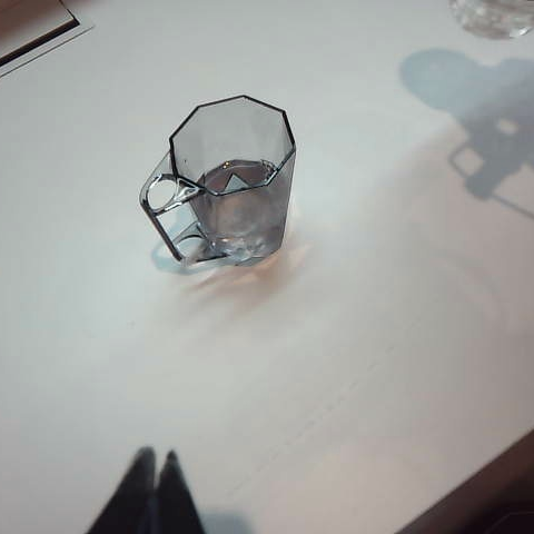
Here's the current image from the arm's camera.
If I wanted my jaws lined up with the mug at (228, 161), how far would I slide sideways? Answer: Right 2.2 centimeters.
tcp to the mug at (228, 161) along the approach axis, how far Answer: 30.6 centimeters.
